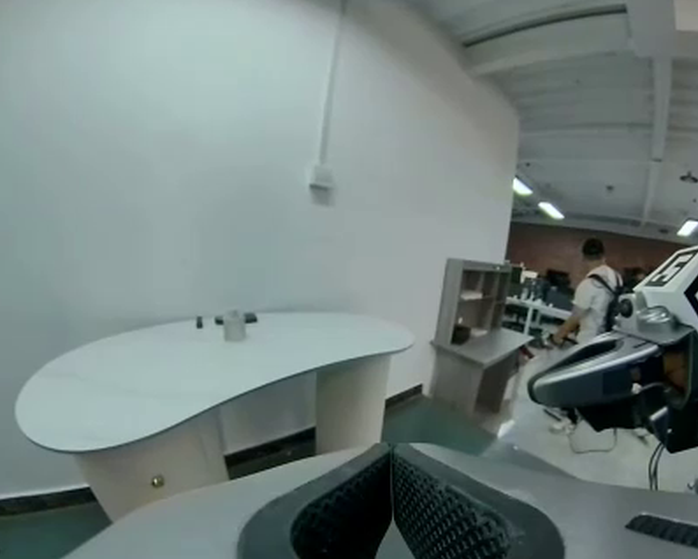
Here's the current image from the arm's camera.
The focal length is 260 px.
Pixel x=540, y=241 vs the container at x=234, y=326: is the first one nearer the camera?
No.
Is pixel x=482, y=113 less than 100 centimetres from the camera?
No.
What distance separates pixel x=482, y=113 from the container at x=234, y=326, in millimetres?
2139 millimetres.
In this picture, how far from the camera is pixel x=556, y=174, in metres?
3.167 metres.
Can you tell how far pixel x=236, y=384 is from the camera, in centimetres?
55.6 centimetres.
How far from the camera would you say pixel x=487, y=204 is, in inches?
76.5 inches.
